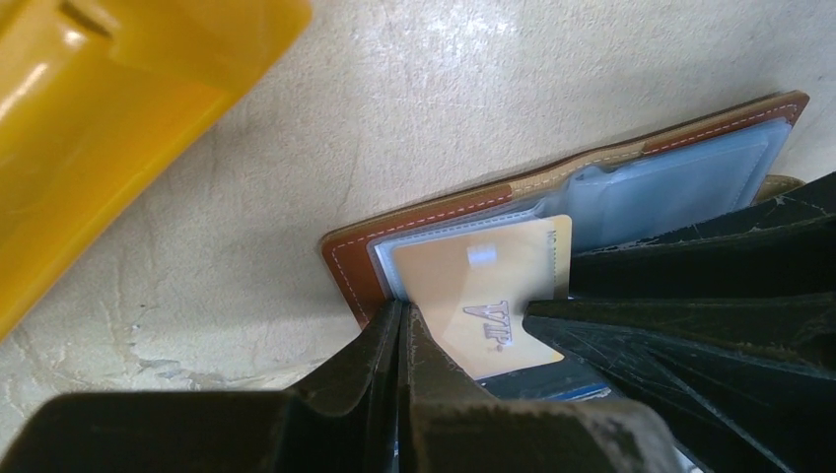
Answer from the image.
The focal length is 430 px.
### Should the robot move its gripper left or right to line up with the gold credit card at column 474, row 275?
Right.

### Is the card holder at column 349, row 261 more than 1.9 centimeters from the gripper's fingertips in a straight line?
Yes.

